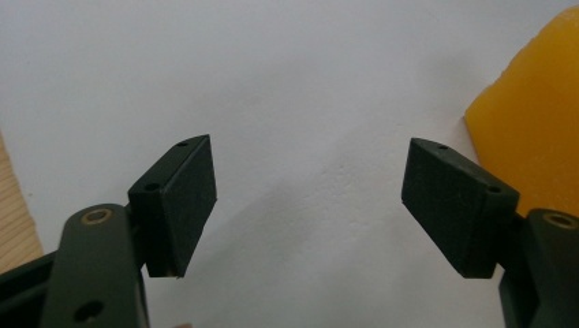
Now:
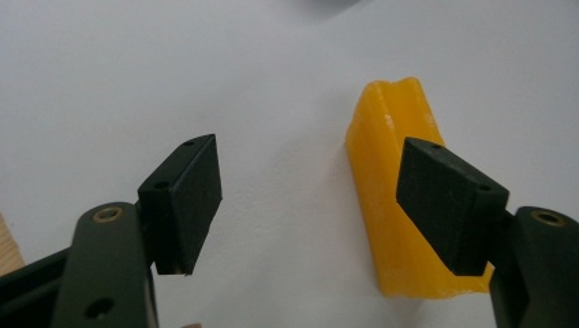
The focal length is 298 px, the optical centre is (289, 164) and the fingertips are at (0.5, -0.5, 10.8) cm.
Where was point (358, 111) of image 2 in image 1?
[522, 60]
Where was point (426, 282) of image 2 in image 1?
out of view
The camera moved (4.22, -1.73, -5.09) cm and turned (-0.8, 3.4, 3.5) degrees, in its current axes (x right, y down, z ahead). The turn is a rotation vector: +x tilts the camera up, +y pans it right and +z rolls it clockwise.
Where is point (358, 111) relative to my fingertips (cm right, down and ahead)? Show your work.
Same point in image 1: (522, 60)
Lens distortion: small
With the camera's turn undone = (522, 60) rotated by (0.8, -3.4, -3.5) degrees = (489, 47)
Shift in x = 489 - 358 = 131 px
Pixels from centre = 489 - 289 = 200 px
Depth = (focal length * move right - pixels from centre * move ahead) / shift = (298 * 4.22 - 200 * (-5.09)) / 131 = (1257.56 - (-1018)) / 131 = 2275.56 / 131 = 17.4 cm
Right of the camera = (x - centre x) * depth / focal length = (358 - 289) * 17.4 / 298 = 4.0 cm
Down from the camera = (y - centre y) * depth / focal length = (111 - 164) * 17.4 / 298 = -3.1 cm
Offset = (right, down, depth) - fingertips = (4.0, -3.1, 17.4) - (0.5, -0.5, 10.8) = (3.5, -2.6, 6.6) cm
Between the fingers? no
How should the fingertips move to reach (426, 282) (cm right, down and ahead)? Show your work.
Same point in image 1: out of view, so can't triangulate
Estimated depth ~ 12.4 cm
Right of the camera = (x - centre x) * depth / focal length = (426 - 289) * 12.4 / 298 = 5.7 cm
Down from the camera = (y - centre y) * depth / focal length = (282 - 164) * 12.4 / 298 = 4.9 cm
Offset = (right, down, depth) - fingertips = (5.7, 4.9, 12.4) - (0.5, -0.5, 10.8) = (5.2, 5.4, 1.6) cm
Between the fingers? no
